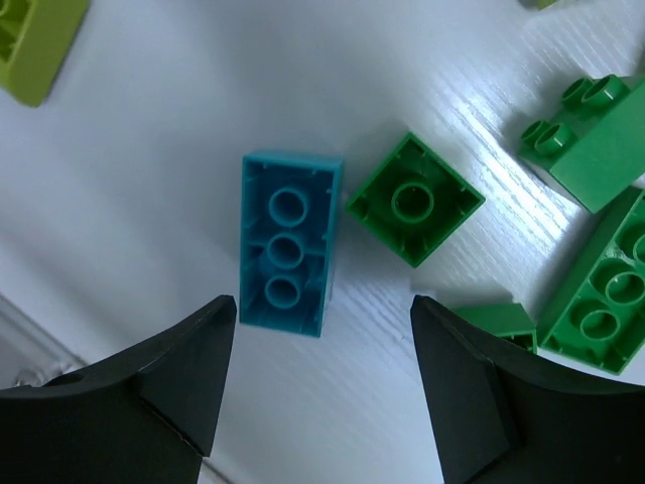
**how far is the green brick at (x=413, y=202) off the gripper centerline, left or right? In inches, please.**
1.2 inches right

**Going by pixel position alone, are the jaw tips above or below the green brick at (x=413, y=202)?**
below

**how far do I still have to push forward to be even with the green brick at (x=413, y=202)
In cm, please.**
1.3 centimeters

